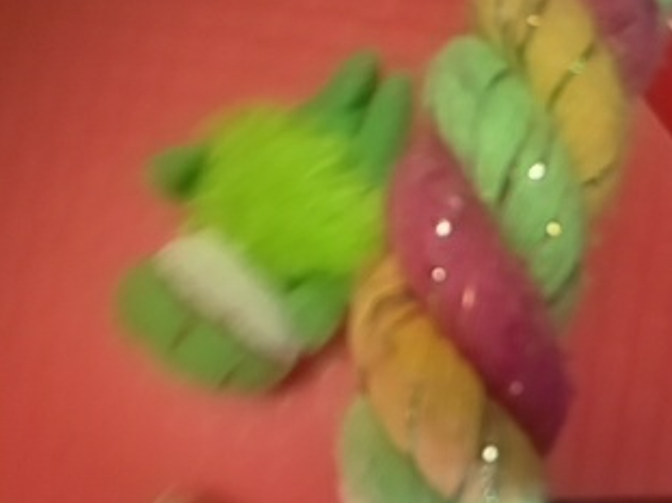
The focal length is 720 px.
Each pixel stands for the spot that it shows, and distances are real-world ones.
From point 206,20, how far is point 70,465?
101 mm

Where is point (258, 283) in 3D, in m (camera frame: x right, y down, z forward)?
(-0.014, 0.006, 0.128)

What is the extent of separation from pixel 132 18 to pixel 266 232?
7.0cm

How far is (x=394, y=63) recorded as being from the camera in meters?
0.156

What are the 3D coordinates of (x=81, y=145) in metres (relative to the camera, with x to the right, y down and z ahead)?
(-0.056, -0.023, 0.166)

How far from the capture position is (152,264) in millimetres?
130

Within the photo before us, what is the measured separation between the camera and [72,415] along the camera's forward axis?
158 mm

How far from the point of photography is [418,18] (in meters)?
0.157

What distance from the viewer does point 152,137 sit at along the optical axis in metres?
0.164

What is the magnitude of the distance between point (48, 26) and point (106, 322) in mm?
68

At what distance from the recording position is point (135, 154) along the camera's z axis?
164mm

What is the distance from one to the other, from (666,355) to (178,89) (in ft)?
0.392

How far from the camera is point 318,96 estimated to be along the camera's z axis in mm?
145

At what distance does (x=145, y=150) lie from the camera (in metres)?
0.163

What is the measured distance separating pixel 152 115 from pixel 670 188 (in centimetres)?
11.3

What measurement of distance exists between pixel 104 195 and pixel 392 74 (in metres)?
0.067

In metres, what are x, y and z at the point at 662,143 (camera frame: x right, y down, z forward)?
(0.069, -0.024, 0.148)

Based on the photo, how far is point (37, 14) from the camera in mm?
172
